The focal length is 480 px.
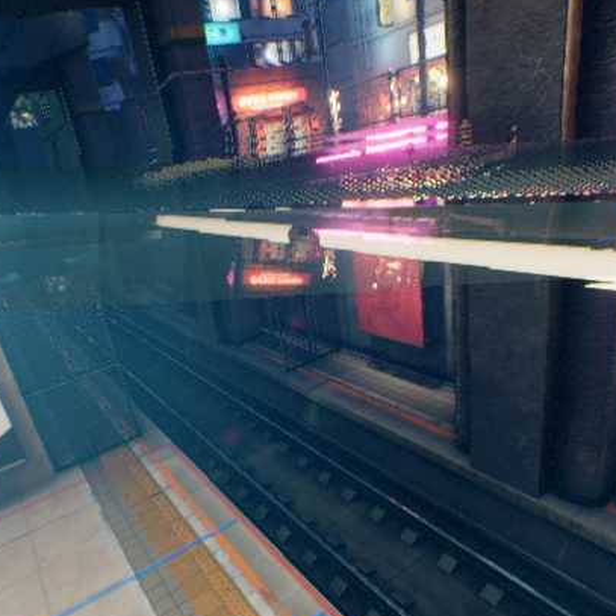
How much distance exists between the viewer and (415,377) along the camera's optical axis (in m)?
15.0

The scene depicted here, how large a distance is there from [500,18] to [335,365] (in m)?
10.9

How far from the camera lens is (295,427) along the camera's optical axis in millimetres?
15811

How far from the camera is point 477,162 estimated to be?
8.65 m

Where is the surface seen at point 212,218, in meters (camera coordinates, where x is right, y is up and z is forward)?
(-0.68, 0.59, 3.43)

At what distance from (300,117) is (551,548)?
123 feet

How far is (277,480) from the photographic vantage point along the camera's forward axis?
12.9 m

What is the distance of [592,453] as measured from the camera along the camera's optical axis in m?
8.80

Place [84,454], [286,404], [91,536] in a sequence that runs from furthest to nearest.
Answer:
[286,404] → [84,454] → [91,536]

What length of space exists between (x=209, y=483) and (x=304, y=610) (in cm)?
443

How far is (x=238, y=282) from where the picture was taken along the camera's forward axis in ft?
64.4

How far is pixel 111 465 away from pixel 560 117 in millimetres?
12329

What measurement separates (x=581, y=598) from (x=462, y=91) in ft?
30.3

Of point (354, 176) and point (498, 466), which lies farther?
point (354, 176)

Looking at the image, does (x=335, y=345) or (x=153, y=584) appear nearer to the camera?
(x=153, y=584)

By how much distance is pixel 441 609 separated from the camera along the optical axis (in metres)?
8.57

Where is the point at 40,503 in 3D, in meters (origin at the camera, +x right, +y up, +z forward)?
(-6.79, -4.95, 11.15)

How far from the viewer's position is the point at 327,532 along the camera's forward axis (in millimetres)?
10788

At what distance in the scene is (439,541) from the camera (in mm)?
9977

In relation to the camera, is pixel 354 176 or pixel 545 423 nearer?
pixel 545 423

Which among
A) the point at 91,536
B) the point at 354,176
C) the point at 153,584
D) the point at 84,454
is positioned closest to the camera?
the point at 153,584

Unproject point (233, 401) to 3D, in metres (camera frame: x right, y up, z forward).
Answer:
(-2.79, -3.56, 17.44)

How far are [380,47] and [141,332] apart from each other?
70.7 ft
